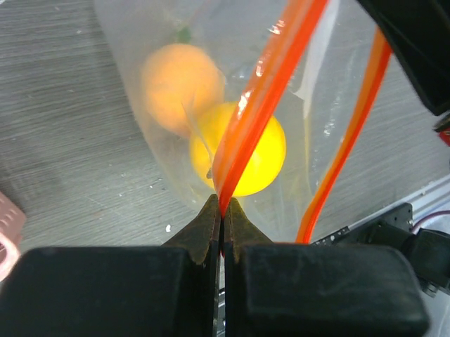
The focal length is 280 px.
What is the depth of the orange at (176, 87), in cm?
33.2
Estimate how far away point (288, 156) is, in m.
0.398
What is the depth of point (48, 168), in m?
0.273
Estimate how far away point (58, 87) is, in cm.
26.5
